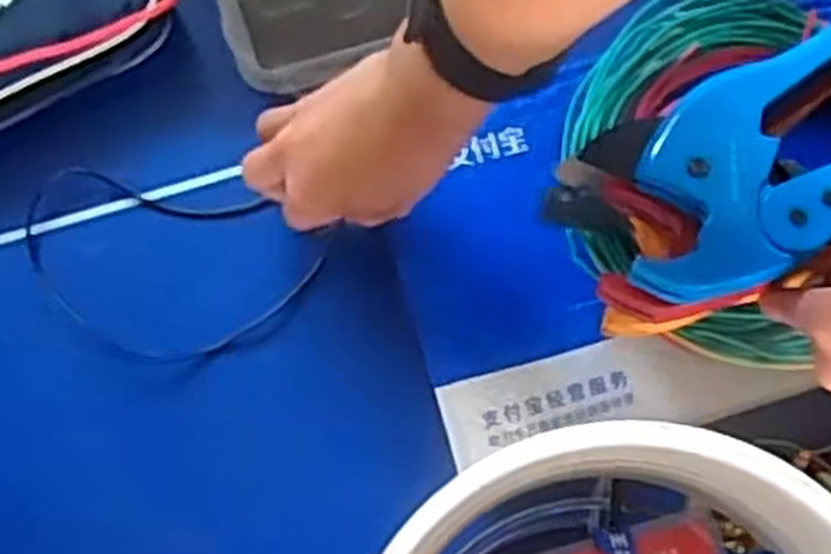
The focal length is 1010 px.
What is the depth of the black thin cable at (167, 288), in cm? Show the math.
Edge pixels: (25, 259), (328, 259)
Physical size ≈ 17.7 cm
Size in the image = 328 − 25 = 303 px
Distance from the camera = focal length × physical size / size in the image = 1010 × 17.7 / 303 = 59.0 cm
